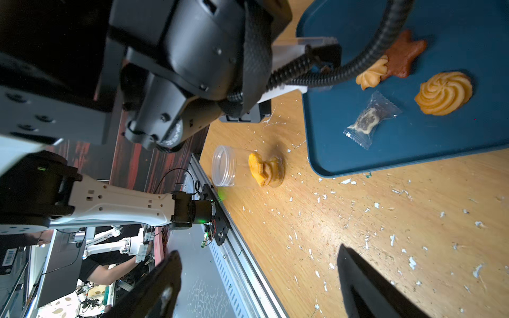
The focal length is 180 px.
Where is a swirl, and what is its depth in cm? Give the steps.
Pixel: (443, 93)
Opposite edges: (434, 75), (455, 110)
Apparent span = √((455 − 434)² + (110 − 75)²) = 41 px
Actual span ≈ 3.9 cm
Distance = focal length × actual span / apparent span = 180 × 3.9 / 41 = 17.1 cm
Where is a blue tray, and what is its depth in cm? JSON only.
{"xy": [412, 154], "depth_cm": 19.8}
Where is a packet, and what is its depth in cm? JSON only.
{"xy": [370, 119], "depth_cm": 21.9}
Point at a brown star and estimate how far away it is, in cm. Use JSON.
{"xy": [402, 54], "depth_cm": 20.6}
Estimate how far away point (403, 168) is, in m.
0.20
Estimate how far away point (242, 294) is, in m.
0.39
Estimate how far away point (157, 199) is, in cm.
41.2
